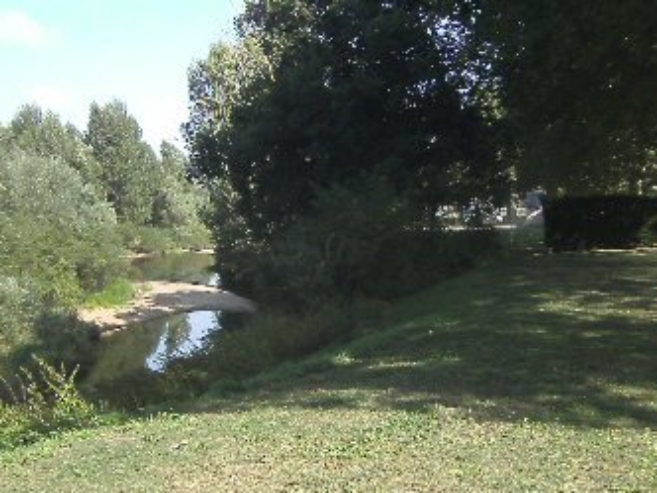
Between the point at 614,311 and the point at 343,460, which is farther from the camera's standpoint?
the point at 614,311

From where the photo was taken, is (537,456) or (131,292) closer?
(537,456)

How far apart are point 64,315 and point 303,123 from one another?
32.6 feet

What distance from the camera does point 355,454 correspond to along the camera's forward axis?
22.7ft

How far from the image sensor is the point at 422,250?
982 inches

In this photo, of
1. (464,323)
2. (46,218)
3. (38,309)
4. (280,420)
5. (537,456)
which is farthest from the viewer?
(46,218)

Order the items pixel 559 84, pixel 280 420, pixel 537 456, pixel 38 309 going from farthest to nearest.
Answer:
pixel 38 309, pixel 559 84, pixel 280 420, pixel 537 456

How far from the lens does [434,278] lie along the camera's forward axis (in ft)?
81.2

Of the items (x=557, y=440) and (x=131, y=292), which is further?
(x=131, y=292)

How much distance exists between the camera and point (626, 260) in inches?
1052

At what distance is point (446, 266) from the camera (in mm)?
25655

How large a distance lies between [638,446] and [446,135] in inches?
879

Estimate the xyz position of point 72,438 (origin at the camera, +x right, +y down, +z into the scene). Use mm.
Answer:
(-2842, 2129, 9053)

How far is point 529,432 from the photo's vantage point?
7.29 metres

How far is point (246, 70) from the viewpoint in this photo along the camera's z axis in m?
42.4

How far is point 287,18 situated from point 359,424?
29572 millimetres

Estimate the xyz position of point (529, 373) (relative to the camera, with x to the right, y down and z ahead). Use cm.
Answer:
(232, 147, 990)

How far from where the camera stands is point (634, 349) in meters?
11.0

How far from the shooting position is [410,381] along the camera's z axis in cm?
994

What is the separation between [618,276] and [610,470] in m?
15.7

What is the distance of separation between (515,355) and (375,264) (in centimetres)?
1254

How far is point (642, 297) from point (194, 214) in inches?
2394

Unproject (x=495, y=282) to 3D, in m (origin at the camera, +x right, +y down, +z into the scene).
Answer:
(4.25, 0.90, 21.66)
